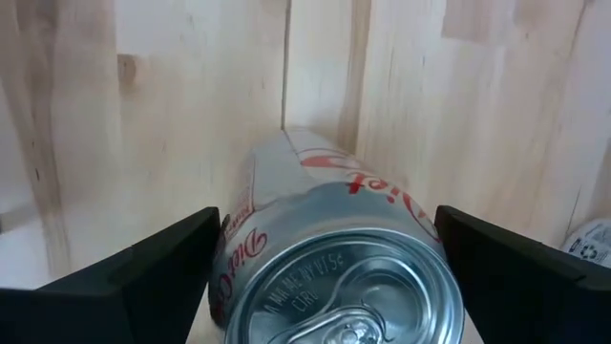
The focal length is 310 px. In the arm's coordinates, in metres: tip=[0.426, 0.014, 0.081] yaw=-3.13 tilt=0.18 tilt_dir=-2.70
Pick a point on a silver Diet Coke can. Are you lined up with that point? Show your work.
Silver Diet Coke can: pixel (334, 249)
Spot straight below the gripper: (334, 223)
Error right in the image: about -0.008 m
Error up in the image: about 0.008 m (measured parallel to the ground, though from here the point appears below the landing spot)
Image right, in the arm's axes = (cos(yaw), sin(yaw)) = (cos(-3.13), sin(-3.13)) = (-1.000, -0.012)
Image up, in the arm's axes = (-sin(yaw), cos(yaw)) = (0.012, -1.000)
Move = error right * image right + error up * image up = -0.008 * (-1.000, -0.012) + 0.008 * (0.012, -1.000) = (0.008, -0.008) m
New position = tip + move = (0.426, 0.014) + (0.008, -0.008) = (0.434, 0.006) m
Length of the move = sqrt(0.008^2 + (-0.008)^2) = 0.011 m
Lined up (within 0.02 m)? 0.011 < 0.02, so yes
